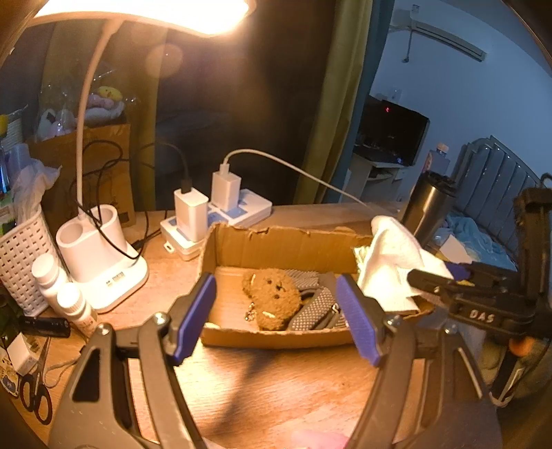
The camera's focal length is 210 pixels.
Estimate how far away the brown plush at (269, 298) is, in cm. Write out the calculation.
Real size ≈ 4.9 cm
Edge pixels: (254, 305), (296, 288)
Size in the image = √((296 - 254)² + (305 - 288)²) = 45 px
Distance = focal length × real size / size in the image = 210 × 4.9 / 45 = 22.9 cm
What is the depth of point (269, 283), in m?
0.22
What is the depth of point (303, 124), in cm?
86.8
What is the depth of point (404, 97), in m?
1.42
